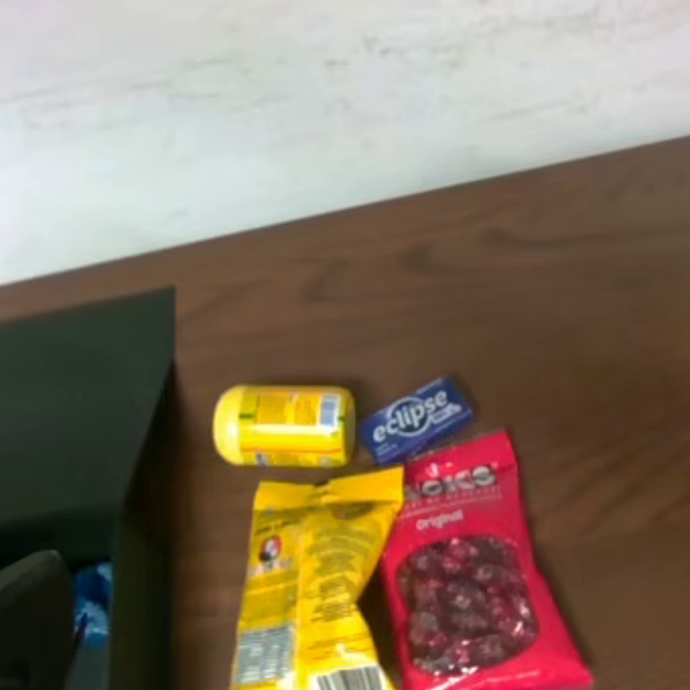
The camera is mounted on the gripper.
Which side of the yellow packet near (311, 682), right or left in the camera view, faces away from the blue packet near (427, 415)?
[A] right
[B] left
Answer:
B
Does nudging the blue packet near (427, 415) on its left side, as the camera sees it, move it farther or closer, relative to the yellow packet near (311, 682)?
[A] farther
[B] closer
Answer:
A
